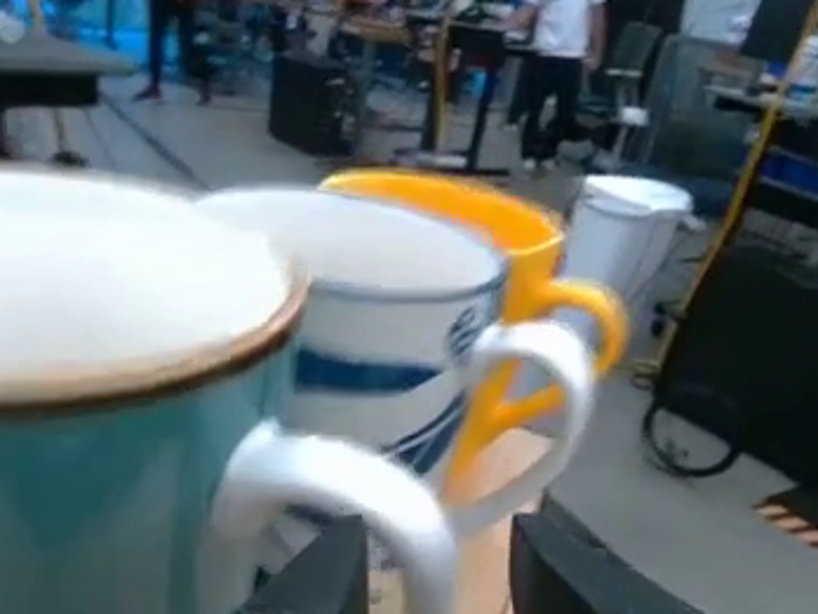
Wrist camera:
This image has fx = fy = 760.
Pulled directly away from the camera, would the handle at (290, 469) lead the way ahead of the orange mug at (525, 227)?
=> No.
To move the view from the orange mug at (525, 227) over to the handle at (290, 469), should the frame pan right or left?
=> Left.
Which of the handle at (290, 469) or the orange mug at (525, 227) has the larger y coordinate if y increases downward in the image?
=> The handle.
